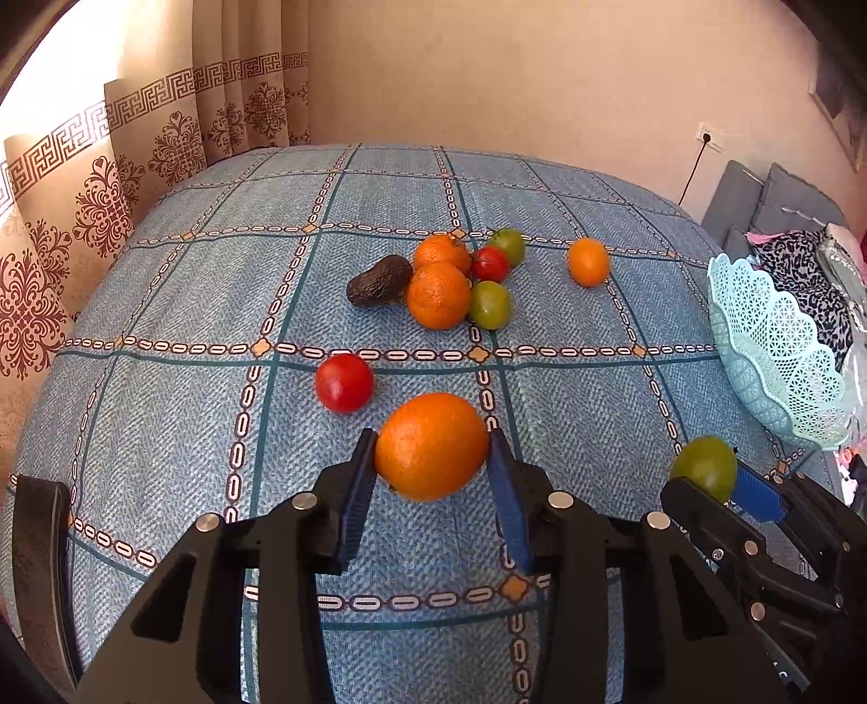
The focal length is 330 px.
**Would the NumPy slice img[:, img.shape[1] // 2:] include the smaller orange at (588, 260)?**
yes

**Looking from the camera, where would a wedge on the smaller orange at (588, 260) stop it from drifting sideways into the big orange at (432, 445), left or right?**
left

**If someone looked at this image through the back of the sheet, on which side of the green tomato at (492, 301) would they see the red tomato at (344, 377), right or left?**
right

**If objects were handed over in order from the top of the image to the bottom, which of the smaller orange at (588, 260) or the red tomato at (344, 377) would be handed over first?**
the smaller orange

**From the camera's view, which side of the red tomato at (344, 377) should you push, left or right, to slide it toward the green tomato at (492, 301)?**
left

